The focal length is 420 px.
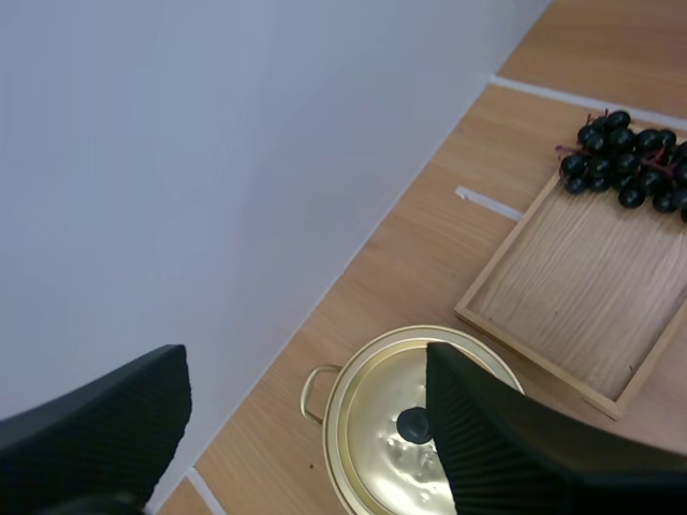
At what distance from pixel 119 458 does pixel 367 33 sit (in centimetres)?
37.5

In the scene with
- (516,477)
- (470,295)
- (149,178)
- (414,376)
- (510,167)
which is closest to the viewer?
(516,477)

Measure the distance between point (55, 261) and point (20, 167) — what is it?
6.5 centimetres

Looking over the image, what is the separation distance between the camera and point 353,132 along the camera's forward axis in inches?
16.33

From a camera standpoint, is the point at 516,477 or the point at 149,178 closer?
the point at 516,477

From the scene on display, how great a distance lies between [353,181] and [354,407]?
0.743 feet

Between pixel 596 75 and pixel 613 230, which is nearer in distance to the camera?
pixel 613 230

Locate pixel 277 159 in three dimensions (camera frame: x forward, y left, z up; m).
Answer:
(0.362, 0.061, 0.079)

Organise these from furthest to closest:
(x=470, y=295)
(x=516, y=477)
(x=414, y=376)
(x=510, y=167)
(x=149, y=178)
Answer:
(x=510, y=167), (x=470, y=295), (x=414, y=376), (x=149, y=178), (x=516, y=477)

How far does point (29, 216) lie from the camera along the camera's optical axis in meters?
0.246

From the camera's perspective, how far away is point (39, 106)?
0.225 metres

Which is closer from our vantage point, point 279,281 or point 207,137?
point 207,137

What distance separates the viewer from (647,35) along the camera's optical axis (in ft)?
1.591

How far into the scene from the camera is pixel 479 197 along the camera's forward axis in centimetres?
48.1

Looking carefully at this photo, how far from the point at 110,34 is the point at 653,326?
1.479 feet

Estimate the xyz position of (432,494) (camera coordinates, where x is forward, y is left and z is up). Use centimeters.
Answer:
(30.9, -6.2, -18.1)

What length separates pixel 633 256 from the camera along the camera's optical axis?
1.252ft

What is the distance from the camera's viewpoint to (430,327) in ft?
1.184

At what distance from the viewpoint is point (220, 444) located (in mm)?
475

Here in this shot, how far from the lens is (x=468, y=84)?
0.520 metres

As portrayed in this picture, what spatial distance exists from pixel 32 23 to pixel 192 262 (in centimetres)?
18.9

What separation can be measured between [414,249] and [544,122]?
215 mm

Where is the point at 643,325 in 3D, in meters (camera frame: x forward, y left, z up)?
(0.355, -0.253, -0.064)
